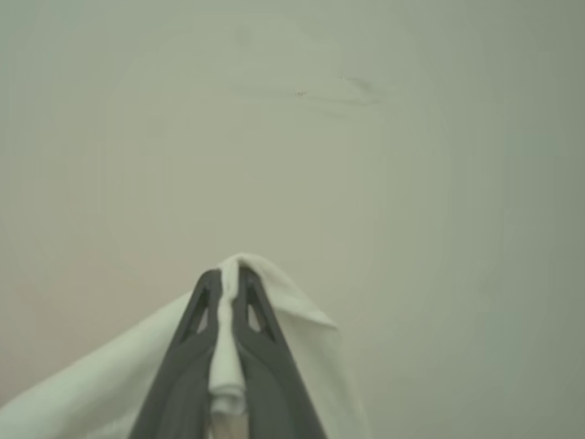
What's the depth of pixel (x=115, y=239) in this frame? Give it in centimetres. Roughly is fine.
Maybe 31 centimetres.
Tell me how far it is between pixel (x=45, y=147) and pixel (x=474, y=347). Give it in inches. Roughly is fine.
Around 15 inches, point to point.
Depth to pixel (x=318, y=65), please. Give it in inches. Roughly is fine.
Depth: 12 inches.
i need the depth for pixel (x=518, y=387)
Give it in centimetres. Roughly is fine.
Pixel (x=518, y=387) sits about 33 centimetres away.
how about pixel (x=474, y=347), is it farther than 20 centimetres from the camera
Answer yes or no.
Yes.
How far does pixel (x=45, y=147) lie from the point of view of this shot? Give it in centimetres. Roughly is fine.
It's about 30 centimetres away.
